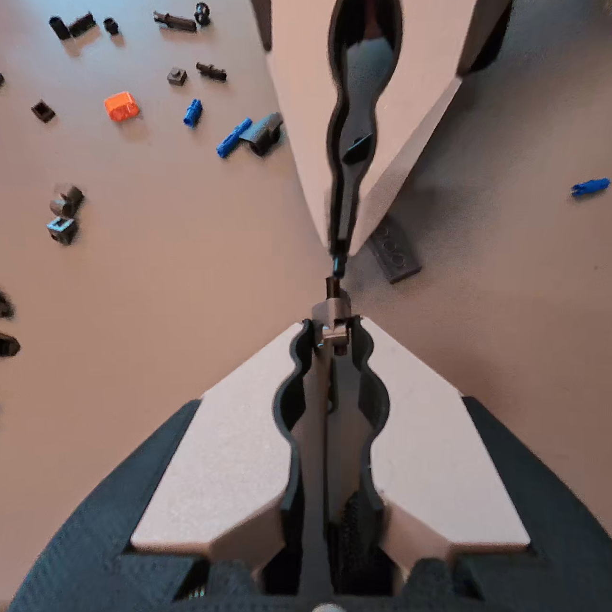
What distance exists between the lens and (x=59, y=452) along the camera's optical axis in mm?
162

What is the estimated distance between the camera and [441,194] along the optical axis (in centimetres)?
19.0

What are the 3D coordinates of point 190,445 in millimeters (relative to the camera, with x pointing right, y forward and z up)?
(-24, 80, -30)

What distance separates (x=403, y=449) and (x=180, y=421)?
0.165 ft

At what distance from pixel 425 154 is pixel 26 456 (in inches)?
8.98

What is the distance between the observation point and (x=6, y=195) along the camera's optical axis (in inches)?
8.61

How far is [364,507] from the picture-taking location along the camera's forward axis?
0.224 feet

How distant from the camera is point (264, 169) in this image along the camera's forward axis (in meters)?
0.207

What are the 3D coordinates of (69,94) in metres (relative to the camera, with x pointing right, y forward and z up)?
(-0.128, 0.241, 0.112)

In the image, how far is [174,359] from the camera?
17.3 centimetres

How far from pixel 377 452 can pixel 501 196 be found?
158 millimetres

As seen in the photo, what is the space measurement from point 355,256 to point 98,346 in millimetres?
124

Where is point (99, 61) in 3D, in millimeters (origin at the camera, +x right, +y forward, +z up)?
(-114, 249, 134)

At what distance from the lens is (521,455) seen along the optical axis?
0.072 metres

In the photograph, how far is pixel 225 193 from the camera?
20.4 centimetres

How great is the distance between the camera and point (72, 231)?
0.673 feet
